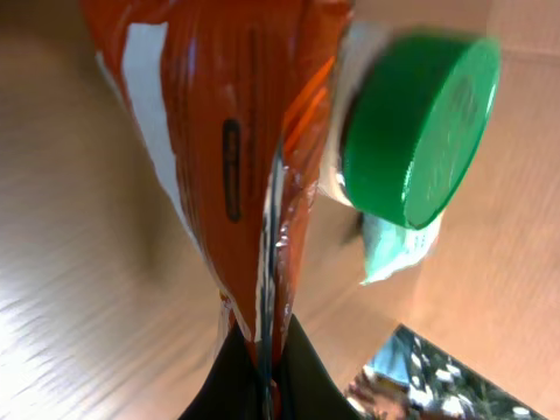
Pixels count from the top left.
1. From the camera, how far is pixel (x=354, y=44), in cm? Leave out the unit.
12.1
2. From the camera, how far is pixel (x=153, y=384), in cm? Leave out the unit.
19.8
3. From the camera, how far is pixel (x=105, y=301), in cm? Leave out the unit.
15.4
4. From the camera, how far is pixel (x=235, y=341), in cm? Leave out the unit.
7.5
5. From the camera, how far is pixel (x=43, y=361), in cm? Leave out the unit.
14.2
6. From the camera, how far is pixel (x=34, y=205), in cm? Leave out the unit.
11.8
